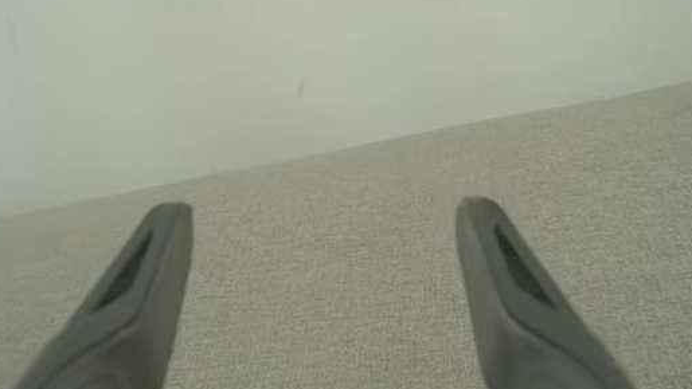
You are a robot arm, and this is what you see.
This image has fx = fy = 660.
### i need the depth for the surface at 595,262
Approximately 290 mm.

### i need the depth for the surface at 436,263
Approximately 318 mm.

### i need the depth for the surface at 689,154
Approximately 352 mm.

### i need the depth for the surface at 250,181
Approximately 471 mm.

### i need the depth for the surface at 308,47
Approximately 636 mm.

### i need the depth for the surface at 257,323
Approximately 312 mm.

